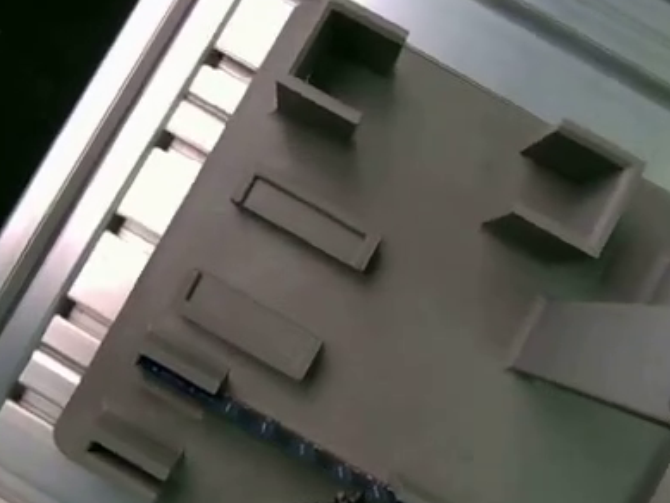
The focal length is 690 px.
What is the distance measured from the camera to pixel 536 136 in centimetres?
27.7

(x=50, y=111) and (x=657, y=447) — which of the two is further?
(x=50, y=111)

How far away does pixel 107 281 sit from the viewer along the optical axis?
0.892 feet

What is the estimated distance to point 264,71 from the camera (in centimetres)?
27.4

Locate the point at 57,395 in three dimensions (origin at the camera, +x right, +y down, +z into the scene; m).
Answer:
(-0.113, 0.059, 0.269)

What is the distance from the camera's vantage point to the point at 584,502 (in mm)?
275

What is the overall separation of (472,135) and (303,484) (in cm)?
15.3

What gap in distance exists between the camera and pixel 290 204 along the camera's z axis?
0.262m

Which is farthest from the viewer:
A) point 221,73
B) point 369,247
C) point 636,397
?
point 221,73

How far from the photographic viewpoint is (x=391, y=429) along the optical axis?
27.0 centimetres

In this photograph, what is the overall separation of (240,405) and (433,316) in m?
0.083

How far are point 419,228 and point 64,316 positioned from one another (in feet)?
0.487

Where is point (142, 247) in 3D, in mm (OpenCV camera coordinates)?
(-80, -2, 276)

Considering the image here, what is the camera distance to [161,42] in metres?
0.278

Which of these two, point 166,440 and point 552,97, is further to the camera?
point 552,97

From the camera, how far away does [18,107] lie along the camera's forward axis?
1.050 meters

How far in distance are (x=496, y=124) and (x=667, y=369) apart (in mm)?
142

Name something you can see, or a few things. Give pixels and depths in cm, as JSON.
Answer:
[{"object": "grey parts fixture", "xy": [453, 329], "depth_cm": 27.3}]
